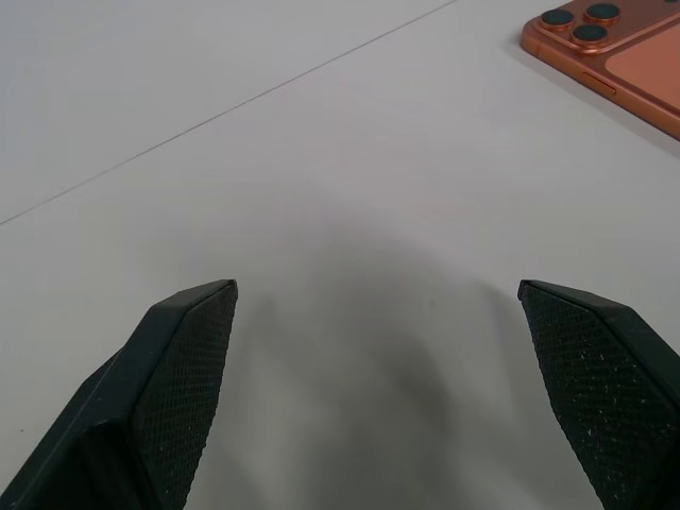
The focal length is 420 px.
Relative to the camera, is the phone near [616, 44] farther off than the surface at [396, 256]? Yes or no?
Answer: Yes
Give me the depth of the surface at [618, 351].
Answer: About 6.5 centimeters
Work out how far the surface at [266, 470] is from the camera's viewpoint.
Answer: About 10.3 centimeters
Which is the more distant of the surface at [645, 140] and the surface at [200, 414]?
Answer: The surface at [645, 140]
Distance of the phone near [616, 44] relative to the surface at [573, 307]?
Answer: About 16.2 centimeters
Please report the distance between the lens and the surface at [101, 182].
Answer: About 18.0 centimeters
